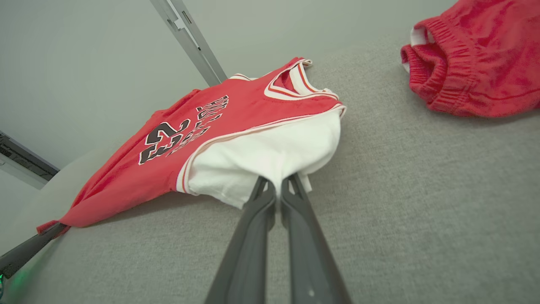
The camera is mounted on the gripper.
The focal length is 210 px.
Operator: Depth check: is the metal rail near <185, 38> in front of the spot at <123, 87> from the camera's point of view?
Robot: yes
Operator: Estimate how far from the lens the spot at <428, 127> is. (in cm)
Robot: about 16.9 centimetres
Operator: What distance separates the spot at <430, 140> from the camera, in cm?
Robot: about 16.1 centimetres
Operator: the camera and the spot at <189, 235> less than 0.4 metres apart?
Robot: yes
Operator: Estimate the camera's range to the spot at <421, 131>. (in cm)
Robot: about 16.8 centimetres
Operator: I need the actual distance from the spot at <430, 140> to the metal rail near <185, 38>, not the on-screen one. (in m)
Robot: about 0.699 metres
